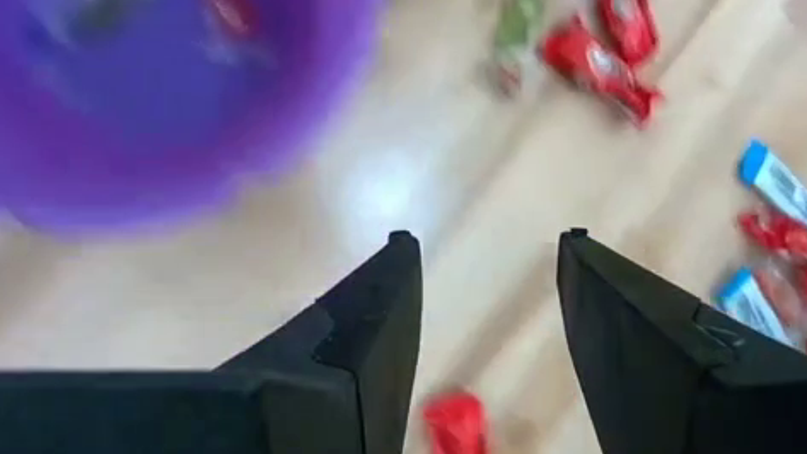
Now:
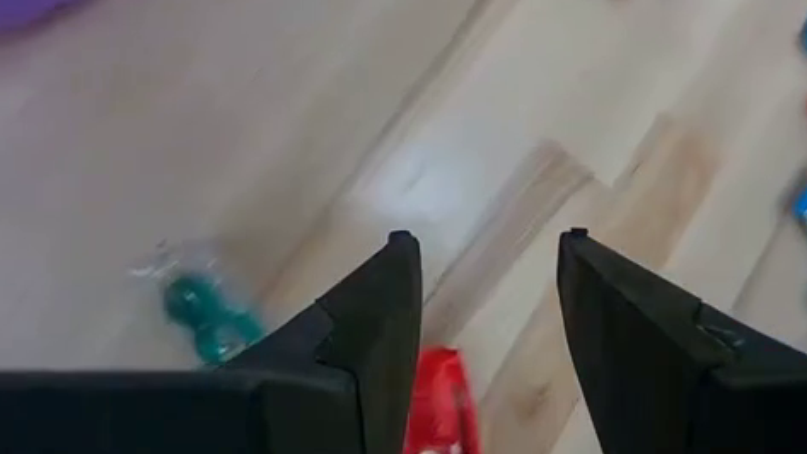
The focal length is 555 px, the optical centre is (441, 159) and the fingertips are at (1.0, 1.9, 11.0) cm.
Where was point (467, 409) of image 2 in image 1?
[484, 440]
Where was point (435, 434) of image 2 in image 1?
out of view
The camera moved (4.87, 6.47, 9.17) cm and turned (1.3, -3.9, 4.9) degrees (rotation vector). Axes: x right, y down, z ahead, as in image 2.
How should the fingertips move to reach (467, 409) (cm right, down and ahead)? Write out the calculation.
In image 1: (484, 440)
Lens distortion: small
Corrected for the turn = (484, 440) rotated by (-1.3, 3.9, -4.9) degrees = (548, 452)
Disparity in x = 548 - 467 = 81 px
Pixels from centre = 548 - 441 = 107 px
Depth = (focal length * move right - pixels from centre * move ahead) / disparity = (555 * 4.87 - 107 * 9.17) / 81 = (2702.85 - 981.19) / 81 = 1721.66 / 81 = 21.3 cm
Right of the camera = (x - centre x) * depth / focal length = (467 - 441) * 21.3 / 555 = 1.0 cm
Down from the camera = (y - centre y) * depth / focal length = (409 - 159) * 21.3 / 555 = 9.6 cm
Offset = (right, down, depth) - fingertips = (1.0, 9.6, 21.3) - (1.0, 1.9, 11.0) = (0.0, 7.7, 10.3) cm
Would the fingertips close on that exact spot? no
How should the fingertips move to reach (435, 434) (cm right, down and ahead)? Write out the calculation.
In image 1: out of view, so can't triangulate
Depth ~ 20.7 cm
Right of the camera = (x - centre x) * depth / focal length = (435 - 441) * 20.7 / 555 = -0.2 cm
Down from the camera = (y - centre y) * depth / focal length = (434 - 159) * 20.7 / 555 = 10.3 cm
Offset = (right, down, depth) - fingertips = (-0.2, 10.3, 20.7) - (1.0, 1.9, 11.0) = (-1.2, 8.4, 9.7) cm
Would the fingertips close on that exact spot? no
